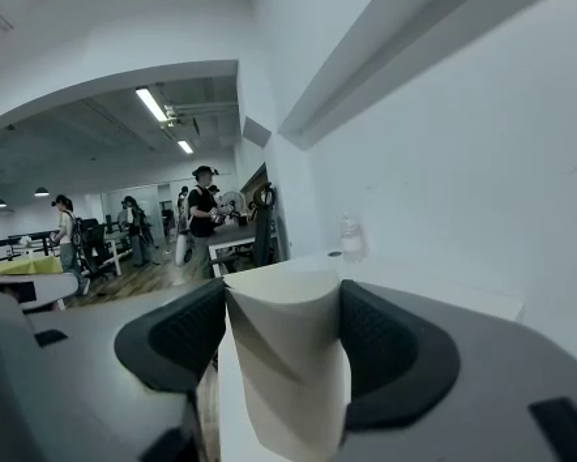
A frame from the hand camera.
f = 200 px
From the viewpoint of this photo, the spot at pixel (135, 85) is 1.0 m away.
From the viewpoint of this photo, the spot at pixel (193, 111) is 2.7 m away.
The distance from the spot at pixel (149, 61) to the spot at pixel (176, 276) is 2.9 m.
